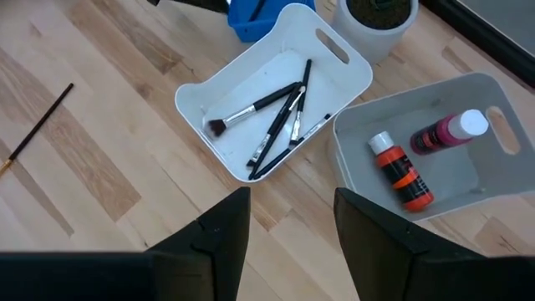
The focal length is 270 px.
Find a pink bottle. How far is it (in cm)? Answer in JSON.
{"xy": [457, 128], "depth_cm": 27.2}
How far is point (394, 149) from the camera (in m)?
0.329
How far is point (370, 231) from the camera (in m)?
0.075
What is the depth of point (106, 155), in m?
0.367
